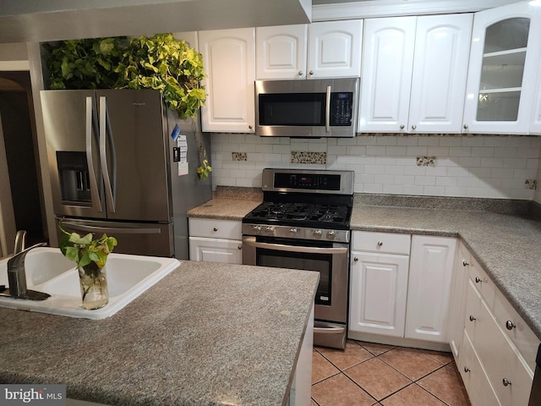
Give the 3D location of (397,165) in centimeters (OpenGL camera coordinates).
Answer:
(99, 29, -279)

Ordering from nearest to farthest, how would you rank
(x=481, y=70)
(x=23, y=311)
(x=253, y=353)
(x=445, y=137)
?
(x=253, y=353) < (x=23, y=311) < (x=481, y=70) < (x=445, y=137)

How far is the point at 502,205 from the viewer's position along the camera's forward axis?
104 inches

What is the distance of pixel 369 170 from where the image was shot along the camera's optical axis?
2.85 meters

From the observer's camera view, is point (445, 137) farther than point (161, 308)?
Yes

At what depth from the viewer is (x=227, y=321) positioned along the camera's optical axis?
3.60ft

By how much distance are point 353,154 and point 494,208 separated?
1101 mm

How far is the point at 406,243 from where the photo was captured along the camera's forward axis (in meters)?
2.30

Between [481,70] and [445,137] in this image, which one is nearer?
[481,70]

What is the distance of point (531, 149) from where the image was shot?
100 inches

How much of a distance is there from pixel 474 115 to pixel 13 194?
5300 mm

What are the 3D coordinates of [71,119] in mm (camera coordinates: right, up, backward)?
(-1319, 552, -2387)

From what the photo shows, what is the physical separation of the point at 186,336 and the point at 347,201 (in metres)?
2.05

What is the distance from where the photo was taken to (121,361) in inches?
35.6

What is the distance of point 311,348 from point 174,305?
0.67 metres

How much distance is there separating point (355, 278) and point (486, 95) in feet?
4.74

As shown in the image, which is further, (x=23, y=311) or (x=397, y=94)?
(x=397, y=94)

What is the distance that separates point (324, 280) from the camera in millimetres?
2467

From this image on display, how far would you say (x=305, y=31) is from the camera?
247 centimetres

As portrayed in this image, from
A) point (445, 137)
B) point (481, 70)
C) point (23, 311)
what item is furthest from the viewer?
point (445, 137)

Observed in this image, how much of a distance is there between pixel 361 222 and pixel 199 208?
122 cm

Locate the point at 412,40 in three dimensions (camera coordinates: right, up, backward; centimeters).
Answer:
(92, 105, -233)

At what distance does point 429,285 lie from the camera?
234 centimetres
